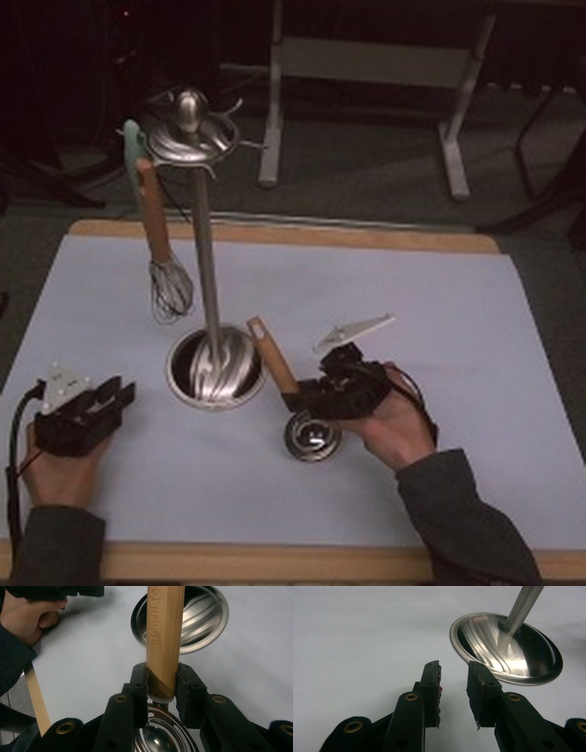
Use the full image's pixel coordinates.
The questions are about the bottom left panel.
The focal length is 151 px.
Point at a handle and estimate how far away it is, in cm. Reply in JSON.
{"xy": [165, 630], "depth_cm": 8.8}
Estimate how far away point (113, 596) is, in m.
0.294
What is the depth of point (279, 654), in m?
0.175
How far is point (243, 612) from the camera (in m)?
0.209
